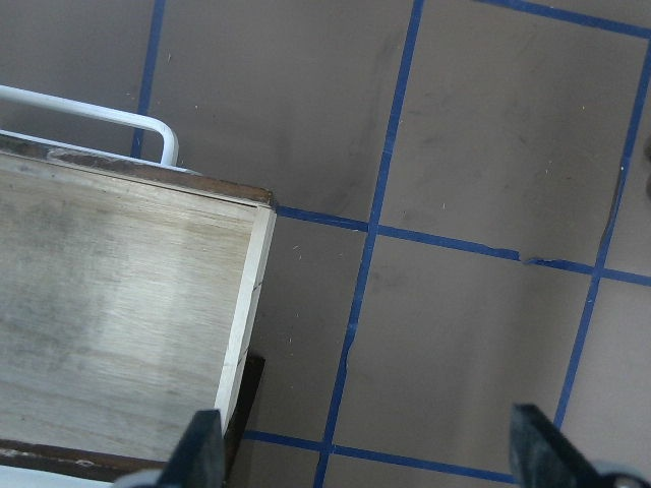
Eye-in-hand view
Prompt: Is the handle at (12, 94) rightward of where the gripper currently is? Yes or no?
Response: No

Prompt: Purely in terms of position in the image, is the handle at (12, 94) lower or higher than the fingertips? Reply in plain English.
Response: The handle at (12, 94) is higher in the image.

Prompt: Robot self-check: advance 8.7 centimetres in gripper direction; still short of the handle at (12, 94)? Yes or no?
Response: Yes

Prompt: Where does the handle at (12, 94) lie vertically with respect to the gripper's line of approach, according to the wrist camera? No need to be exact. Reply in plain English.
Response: Move 14 centimetres up.

